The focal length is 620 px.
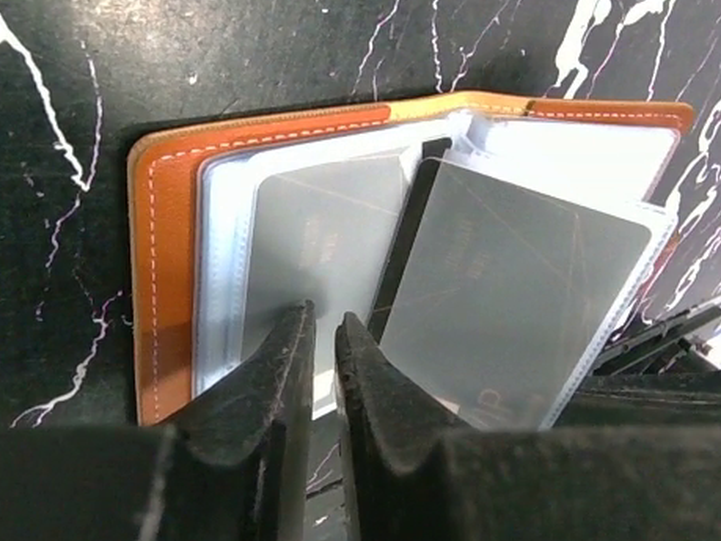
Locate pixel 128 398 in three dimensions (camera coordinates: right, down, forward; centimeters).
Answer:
(-5.4, 3.0, 14.3)

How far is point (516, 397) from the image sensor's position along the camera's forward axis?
0.524 feet

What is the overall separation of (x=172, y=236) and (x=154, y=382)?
0.129 ft

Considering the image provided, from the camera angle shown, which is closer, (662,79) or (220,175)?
(220,175)

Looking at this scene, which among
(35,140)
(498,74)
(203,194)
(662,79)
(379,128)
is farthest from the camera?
(662,79)

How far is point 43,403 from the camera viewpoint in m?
0.127

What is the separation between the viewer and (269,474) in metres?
0.066

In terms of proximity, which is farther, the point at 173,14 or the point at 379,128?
the point at 379,128

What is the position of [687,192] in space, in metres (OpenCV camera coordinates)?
(0.159, -0.038, 0.305)

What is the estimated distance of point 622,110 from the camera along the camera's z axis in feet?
0.524

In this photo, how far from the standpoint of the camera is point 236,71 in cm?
10.9

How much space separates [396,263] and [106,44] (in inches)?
3.85

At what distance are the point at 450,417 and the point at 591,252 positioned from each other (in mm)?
68

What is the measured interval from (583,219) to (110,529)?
0.407 feet

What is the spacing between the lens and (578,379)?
150 millimetres

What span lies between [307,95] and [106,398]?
3.20 inches

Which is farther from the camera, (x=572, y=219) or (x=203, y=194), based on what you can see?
(x=572, y=219)

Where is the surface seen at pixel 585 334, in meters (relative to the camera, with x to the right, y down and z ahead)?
(0.051, 0.014, 0.144)

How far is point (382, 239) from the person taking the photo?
16.0 centimetres

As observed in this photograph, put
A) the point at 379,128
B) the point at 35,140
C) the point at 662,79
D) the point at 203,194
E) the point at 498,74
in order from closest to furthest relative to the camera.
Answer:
the point at 35,140, the point at 203,194, the point at 379,128, the point at 498,74, the point at 662,79

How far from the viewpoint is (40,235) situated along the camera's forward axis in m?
0.104

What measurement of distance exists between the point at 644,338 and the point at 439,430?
1.267ft

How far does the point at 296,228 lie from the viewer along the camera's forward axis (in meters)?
0.137
